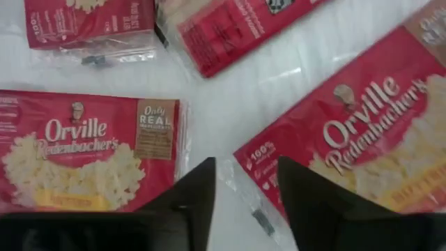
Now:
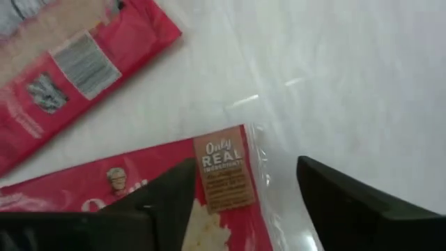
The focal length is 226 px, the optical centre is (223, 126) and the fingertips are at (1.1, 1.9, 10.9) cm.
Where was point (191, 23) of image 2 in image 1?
out of view
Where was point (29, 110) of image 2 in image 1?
[257, 9]
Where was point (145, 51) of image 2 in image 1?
out of view
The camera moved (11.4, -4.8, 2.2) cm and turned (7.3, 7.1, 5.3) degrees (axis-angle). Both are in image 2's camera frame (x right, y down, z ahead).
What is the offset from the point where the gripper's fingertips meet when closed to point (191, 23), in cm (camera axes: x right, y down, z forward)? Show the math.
Same point in image 1: out of view, so can't triangulate
Depth ≈ 14.5 cm
Right of the camera = (x − centre x) × depth / focal length = (191 − 223) × 14.5 / 226 = -2.1 cm
Down from the camera = (y − centre y) × depth / focal length = (23 − 126) × 14.5 / 226 = -6.6 cm
From the fingertips = (right, down, depth) − fingertips = (-2.1, -6.6, 14.5) − (1.1, 1.9, 10.9) = (-3.2, -8.5, 3.6) cm
Would closing now pinch that exact spot? no
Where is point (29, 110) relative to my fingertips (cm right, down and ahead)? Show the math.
Same point in image 1: (257, 9)
Lens distortion: small
With the camera's turn undone = (257, 9) rotated by (-7.3, -7.1, -5.3) degrees = (219, 43)
Parallax in x = 219 − 29 = 190 px
Pixels from centre = 219 − 223 = -4 px
Depth = (focal length × move right − pixels from centre × move ahead) / parallax = (226 × 11.4 − (-4) × 2.2) / 190 = (2576.4 − (-8.8)) / 190 = 2585.2 / 190 = 13.6 cm
Right of the camera = (x − centre x) × depth / focal length = (29 − 223) × 13.6 / 226 = -11.7 cm
Down from the camera = (y − centre y) × depth / focal length = (110 − 126) × 13.6 / 226 = -1.0 cm
From the fingertips = (right, down, depth) − fingertips = (-11.7, -1.0, 13.6) − (1.1, 1.9, 10.9) = (-12.8, -2.9, 2.7) cm
Would closing now pinch that exact spot? no
